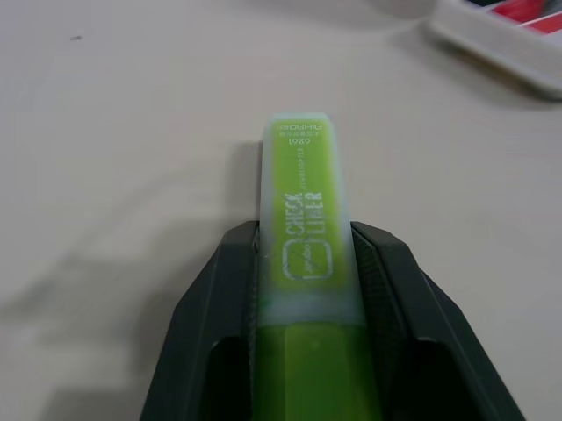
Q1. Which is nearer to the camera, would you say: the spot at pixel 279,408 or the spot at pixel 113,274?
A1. spot at pixel 279,408

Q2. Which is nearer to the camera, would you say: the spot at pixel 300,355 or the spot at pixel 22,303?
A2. spot at pixel 300,355

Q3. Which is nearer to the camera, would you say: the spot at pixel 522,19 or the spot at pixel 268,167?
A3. spot at pixel 268,167

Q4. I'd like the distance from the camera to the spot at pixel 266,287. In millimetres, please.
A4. 82

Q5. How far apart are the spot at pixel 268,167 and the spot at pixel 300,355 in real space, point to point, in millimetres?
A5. 59

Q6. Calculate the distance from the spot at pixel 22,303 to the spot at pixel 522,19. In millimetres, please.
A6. 240

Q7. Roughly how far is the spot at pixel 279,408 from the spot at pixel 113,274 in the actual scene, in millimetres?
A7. 64

